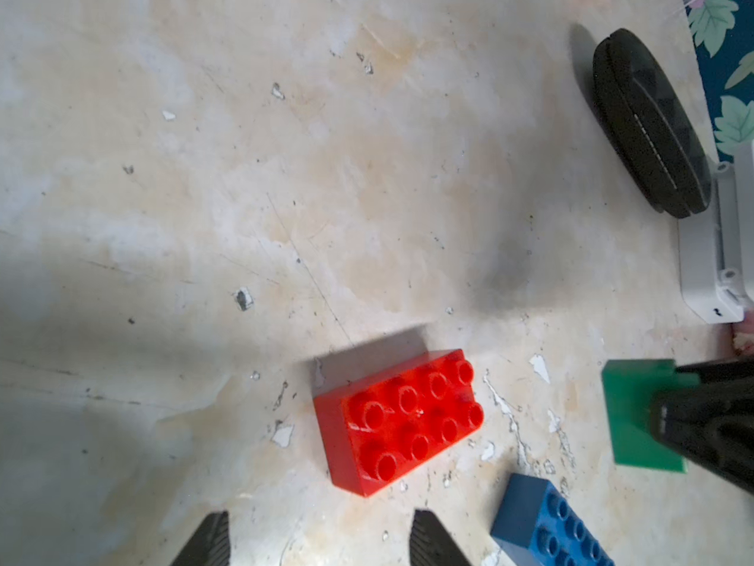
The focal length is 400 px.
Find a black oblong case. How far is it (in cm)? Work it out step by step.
Pixel: (649, 125)
Edges: (601, 42), (697, 213)
Size in the image = √((697 - 601)² + (213 - 42)²) = 196 px
Actual size ≈ 16.0 cm
Distance from the camera = focal length · actual size / size in the image = 400 · 16.0 / 196 = 32.7 cm
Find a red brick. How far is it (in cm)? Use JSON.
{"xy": [397, 423], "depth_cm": 13.9}
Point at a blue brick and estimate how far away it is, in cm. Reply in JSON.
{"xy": [554, 553], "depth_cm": 17.1}
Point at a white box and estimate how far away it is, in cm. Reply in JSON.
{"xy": [738, 241], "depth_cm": 35.1}
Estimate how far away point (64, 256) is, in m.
0.114
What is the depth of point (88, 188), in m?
0.120
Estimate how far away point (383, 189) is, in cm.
18.3
